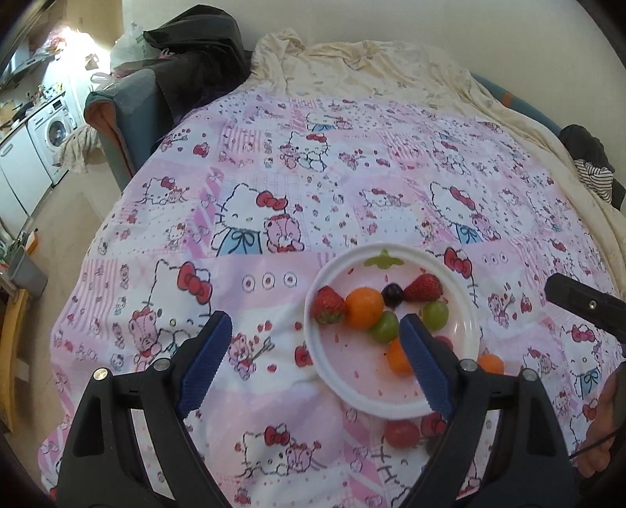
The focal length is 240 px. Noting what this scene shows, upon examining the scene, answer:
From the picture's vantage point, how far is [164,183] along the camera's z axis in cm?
29.2

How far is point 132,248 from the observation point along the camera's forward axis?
0.230 m

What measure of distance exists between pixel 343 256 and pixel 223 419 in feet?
0.678

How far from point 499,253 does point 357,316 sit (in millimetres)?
265

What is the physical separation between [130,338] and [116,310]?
0.124ft

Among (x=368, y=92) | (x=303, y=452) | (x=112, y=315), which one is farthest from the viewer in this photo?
(x=368, y=92)

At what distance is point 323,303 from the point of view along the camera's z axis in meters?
0.213

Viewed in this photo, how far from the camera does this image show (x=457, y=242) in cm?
29.8

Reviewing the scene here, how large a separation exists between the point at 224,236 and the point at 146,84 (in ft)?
1.255

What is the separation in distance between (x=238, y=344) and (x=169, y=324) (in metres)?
0.075

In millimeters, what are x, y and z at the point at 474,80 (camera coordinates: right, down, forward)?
(880, -935, 849)

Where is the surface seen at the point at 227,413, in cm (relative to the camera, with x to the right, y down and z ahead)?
(-7.4, 13.8, 16.1)

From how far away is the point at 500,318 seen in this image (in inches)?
9.62

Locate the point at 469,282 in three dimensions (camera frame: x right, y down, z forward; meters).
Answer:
(0.206, 0.042, 0.272)

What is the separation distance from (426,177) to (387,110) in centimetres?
38.2

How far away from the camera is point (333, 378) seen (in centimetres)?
18.8

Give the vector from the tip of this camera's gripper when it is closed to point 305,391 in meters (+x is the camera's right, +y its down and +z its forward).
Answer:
(-0.008, 0.089, 0.055)

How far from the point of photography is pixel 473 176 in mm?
422

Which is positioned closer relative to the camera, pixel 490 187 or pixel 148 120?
pixel 148 120

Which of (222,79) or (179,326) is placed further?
(222,79)

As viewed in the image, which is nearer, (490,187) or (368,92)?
(490,187)

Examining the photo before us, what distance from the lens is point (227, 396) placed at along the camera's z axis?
6.73 inches

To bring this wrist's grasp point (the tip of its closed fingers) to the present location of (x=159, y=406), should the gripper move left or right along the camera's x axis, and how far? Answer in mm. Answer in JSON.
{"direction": "left", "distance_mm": 45}

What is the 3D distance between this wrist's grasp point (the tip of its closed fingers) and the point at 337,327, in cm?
11.8

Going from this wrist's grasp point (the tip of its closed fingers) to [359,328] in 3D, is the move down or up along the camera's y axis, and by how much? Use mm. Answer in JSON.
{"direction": "down", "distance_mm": 41}

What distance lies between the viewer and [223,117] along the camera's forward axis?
0.403 m

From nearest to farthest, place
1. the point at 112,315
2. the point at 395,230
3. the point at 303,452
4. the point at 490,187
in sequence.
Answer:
the point at 303,452 < the point at 112,315 < the point at 395,230 < the point at 490,187
